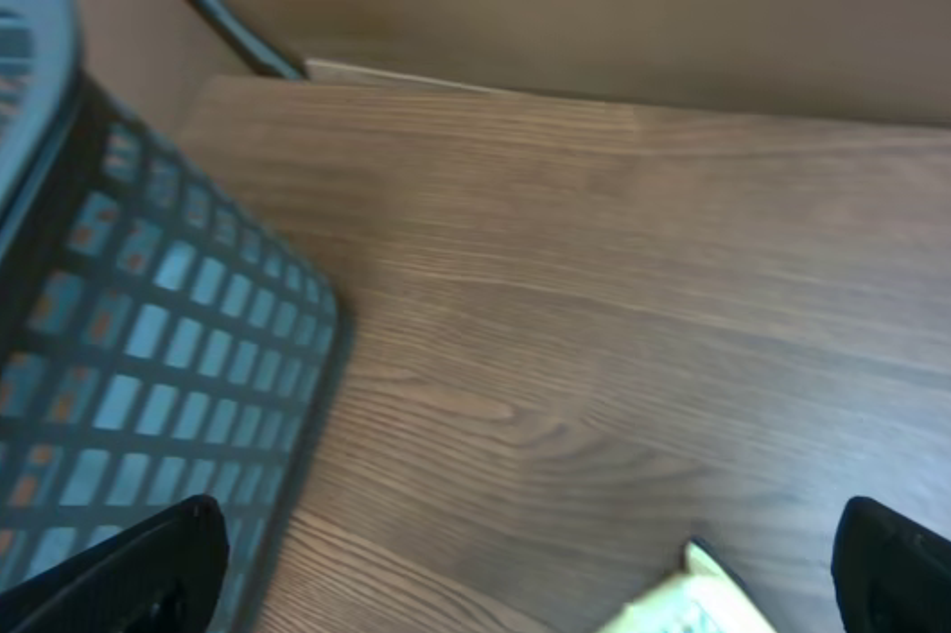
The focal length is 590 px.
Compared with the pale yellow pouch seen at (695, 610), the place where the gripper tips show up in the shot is higher.
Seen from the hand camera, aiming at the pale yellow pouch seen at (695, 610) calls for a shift down.
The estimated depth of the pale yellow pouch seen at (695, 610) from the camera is 31.7 cm.
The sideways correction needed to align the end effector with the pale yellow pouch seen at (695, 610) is 9.6 cm right.
